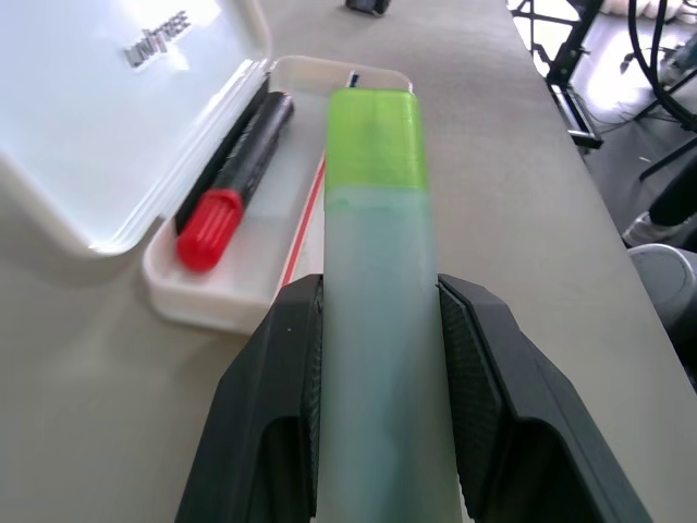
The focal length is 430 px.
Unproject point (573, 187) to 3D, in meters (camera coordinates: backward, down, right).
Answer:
(-0.248, -0.044, 0.132)

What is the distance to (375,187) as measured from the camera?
0.101 meters

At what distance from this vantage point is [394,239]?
0.094m

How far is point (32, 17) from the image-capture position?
0.410 ft

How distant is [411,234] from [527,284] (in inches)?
4.63

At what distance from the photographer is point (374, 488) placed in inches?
2.81

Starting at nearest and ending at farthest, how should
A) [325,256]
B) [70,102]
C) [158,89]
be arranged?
[325,256] → [70,102] → [158,89]

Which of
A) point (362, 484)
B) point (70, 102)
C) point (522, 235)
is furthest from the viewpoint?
point (522, 235)

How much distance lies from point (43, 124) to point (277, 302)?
0.328 ft

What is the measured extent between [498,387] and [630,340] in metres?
0.148

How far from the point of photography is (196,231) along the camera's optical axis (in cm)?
16.1

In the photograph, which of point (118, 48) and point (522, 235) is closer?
point (118, 48)

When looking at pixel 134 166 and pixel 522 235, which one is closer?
pixel 134 166

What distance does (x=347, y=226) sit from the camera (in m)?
0.096

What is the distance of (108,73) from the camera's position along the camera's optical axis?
0.148 m

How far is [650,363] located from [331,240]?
0.149 metres

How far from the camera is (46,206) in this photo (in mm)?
123

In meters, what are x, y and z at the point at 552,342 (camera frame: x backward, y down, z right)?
(-0.170, 0.032, 0.082)

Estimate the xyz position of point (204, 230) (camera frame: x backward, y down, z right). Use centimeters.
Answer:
(-16.2, -1.2, -5.4)

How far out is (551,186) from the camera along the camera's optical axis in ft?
0.808

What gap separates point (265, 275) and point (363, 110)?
0.081 meters

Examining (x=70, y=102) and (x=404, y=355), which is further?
(x=70, y=102)

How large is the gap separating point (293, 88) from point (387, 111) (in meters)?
0.180
